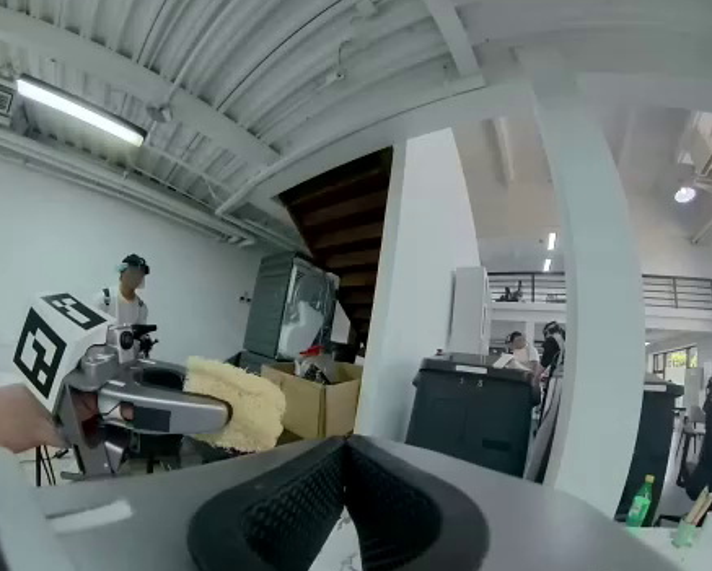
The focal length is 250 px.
From the camera's viewpoint, the farther of the spot at column 336, row 271 and the sponge at column 238, row 402 is the spot at column 336, row 271.
From the viewpoint of this photo, the spot at column 269, row 486 is 0.05 m away.
For the spot at column 158, row 281 versus the spot at column 347, row 144, closer to the camera is the spot at column 347, row 144.
